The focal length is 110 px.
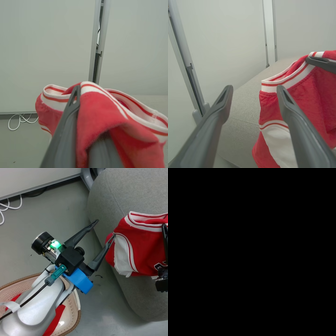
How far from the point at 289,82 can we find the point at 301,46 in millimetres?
1144

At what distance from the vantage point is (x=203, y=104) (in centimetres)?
73.3

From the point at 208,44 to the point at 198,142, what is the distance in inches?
29.52

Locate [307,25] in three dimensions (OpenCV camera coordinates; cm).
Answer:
(53.1, -55.3, 102.8)

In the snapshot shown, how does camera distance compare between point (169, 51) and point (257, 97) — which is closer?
point (257, 97)

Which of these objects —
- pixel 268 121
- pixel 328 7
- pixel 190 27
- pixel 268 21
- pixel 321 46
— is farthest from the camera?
pixel 268 21

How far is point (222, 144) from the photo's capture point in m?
0.47

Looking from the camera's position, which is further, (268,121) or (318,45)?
(318,45)

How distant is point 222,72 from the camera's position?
0.84m

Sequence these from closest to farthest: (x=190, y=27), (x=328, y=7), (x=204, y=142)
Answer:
(x=204, y=142) → (x=190, y=27) → (x=328, y=7)

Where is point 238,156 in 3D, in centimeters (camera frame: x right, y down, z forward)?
(-5.1, 27.1, 43.6)

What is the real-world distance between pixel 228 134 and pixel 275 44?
1145 mm

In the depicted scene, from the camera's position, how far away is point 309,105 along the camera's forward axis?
0.561 ft

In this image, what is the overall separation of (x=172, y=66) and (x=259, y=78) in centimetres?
45.0

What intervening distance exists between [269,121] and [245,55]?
0.96 meters

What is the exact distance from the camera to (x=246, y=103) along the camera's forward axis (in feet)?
1.49

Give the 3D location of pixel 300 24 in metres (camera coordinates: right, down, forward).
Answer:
(0.469, -0.579, 1.065)

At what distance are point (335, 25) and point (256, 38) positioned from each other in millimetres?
740

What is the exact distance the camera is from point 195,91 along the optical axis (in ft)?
2.25

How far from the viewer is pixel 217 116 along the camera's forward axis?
7.9 centimetres

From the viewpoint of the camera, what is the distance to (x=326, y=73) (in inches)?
6.31

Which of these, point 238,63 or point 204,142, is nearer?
point 204,142

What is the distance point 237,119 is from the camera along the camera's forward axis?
41.2cm
